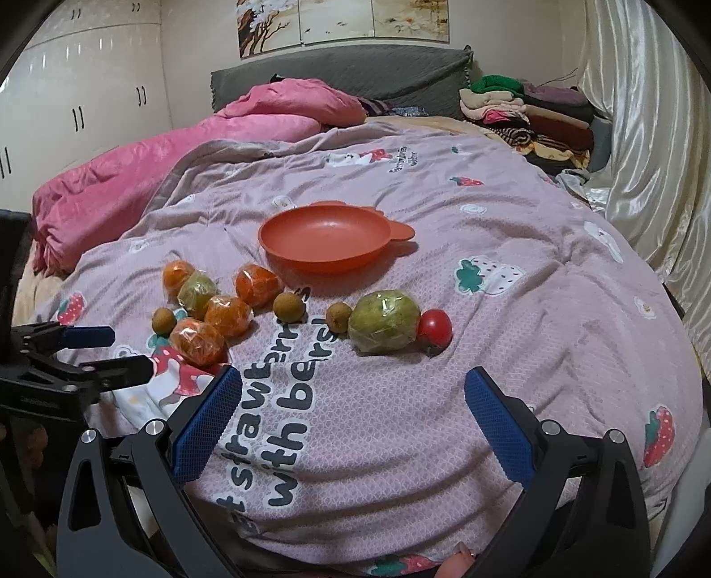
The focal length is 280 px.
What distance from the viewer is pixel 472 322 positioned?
0.656 ft

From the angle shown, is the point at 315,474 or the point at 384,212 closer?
the point at 315,474

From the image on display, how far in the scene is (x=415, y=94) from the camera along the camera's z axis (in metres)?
1.63

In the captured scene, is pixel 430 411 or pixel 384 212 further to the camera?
pixel 384 212

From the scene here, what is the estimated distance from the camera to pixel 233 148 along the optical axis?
1.665 feet

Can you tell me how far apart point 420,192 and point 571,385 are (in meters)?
0.32

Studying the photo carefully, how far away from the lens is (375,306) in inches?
7.27

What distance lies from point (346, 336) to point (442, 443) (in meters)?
0.11

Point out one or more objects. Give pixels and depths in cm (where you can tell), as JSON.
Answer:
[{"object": "cream curtain", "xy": [647, 132]}, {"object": "pink duvet", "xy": [140, 171], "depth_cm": 40.4}, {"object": "wrapped green fruit", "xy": [198, 289], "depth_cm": 21.9}, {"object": "red tomato", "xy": [434, 327], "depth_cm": 18.7}, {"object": "orange plate", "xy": [327, 241], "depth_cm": 30.1}]

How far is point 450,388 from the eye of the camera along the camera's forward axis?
16.1 centimetres

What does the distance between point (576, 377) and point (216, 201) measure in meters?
0.52

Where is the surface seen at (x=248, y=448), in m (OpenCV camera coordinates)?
(-0.067, 0.099, 0.141)

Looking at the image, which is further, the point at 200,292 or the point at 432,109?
the point at 432,109

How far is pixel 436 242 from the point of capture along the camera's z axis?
275mm

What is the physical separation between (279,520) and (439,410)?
0.12 m

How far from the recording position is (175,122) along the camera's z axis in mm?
1999

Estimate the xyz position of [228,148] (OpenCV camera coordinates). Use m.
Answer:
(-0.277, -0.310, 0.499)

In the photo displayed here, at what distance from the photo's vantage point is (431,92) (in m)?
1.60
